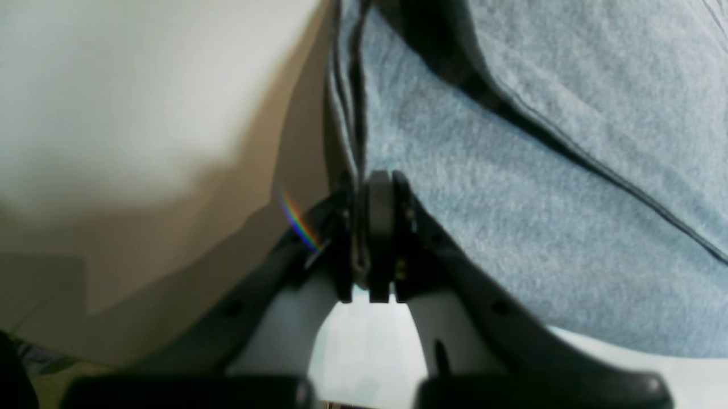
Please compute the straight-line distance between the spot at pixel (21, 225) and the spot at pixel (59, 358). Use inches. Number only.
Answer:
1.8
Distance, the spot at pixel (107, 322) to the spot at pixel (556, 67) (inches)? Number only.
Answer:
9.0
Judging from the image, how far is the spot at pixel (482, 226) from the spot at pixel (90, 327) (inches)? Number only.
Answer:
6.0
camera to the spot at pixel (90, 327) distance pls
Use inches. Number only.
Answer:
4.0
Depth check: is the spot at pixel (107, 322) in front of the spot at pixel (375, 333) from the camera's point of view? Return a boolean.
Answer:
True
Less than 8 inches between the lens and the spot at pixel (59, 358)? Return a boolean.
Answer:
True
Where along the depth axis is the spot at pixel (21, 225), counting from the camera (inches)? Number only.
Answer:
3.8
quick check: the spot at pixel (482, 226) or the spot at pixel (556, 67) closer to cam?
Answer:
spot at pixel (482, 226)
